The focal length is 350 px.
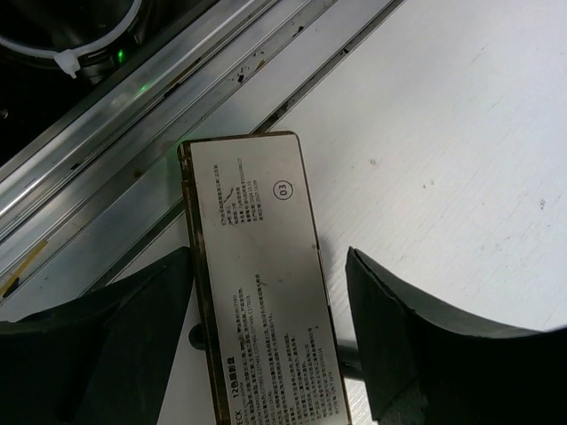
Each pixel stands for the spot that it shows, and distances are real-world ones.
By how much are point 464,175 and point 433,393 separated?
144 mm

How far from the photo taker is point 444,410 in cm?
6.4

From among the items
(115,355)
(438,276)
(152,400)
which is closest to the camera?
(115,355)

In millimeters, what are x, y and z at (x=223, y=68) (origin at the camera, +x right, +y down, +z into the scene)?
(-27, -66, 159)

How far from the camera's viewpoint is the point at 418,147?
17.5 centimetres

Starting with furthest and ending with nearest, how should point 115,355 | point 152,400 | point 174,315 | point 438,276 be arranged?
point 438,276
point 174,315
point 152,400
point 115,355

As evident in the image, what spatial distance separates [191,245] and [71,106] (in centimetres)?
7.6

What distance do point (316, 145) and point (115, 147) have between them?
0.291 ft

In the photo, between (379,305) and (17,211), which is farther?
(17,211)

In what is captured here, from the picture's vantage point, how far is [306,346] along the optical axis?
0.440ft

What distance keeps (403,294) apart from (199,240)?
75mm

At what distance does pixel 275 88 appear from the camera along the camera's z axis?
16.3 centimetres

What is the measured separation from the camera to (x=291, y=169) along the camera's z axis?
0.142 m

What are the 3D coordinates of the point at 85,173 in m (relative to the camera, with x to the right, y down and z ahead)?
(-0.083, -0.016, 0.145)

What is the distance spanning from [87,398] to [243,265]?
0.070 m

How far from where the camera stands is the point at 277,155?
14.1 cm

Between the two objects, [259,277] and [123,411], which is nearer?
[123,411]

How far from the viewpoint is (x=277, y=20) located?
0.543 feet

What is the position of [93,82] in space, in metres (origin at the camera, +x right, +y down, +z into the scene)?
(-0.078, -0.053, 0.142)

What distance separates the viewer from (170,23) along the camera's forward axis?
0.150 m

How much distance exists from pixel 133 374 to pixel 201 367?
0.063m

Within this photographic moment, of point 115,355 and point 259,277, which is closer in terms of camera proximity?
point 115,355

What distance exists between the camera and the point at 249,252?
0.134m
